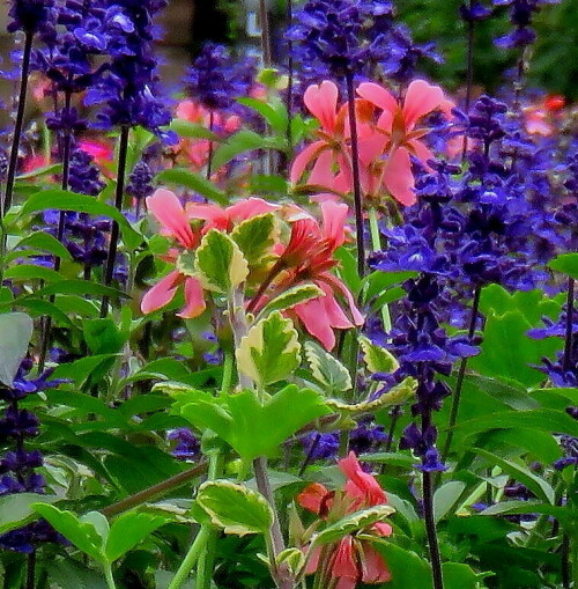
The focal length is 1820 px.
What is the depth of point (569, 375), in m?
0.708
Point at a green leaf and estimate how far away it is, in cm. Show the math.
Position in the image: (253, 417)
Edge pixels: (184, 417), (330, 412)
Size in pixels = sqrt((330 - 184)^2 + (417 - 412)^2) = 146 px
Real size ≈ 4.5 cm
Depth = focal length * real size / size in pixels = 1820 * 4.5 / 146 = 56.1 cm
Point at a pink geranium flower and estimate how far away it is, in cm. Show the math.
Position in the image: (316, 270)
Edge pixels: (321, 204), (326, 348)
Size in pixels = sqrt((326 - 321)^2 + (348 - 204)^2) = 144 px
Real size ≈ 5.0 cm
Depth = focal length * real size / size in pixels = 1820 * 5.0 / 144 = 63.2 cm
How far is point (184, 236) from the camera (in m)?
0.631
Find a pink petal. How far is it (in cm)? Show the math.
Position in the image: (400, 177)
Edge pixels: (395, 149), (404, 204)
Size in pixels = sqrt((404 - 395)^2 + (204 - 149)^2) = 56 px
Real size ≈ 2.3 cm
Depth = focal length * real size / size in pixels = 1820 * 2.3 / 56 = 74.8 cm
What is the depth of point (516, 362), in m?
0.787
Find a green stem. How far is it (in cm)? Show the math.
Position in the image: (378, 248)
Edge pixels: (371, 207), (387, 331)
Size in pixels = sqrt((387 - 371)^2 + (331 - 207)^2) = 125 px
Real size ≈ 5.2 cm
Depth = focal length * real size / size in pixels = 1820 * 5.2 / 125 = 75.7 cm
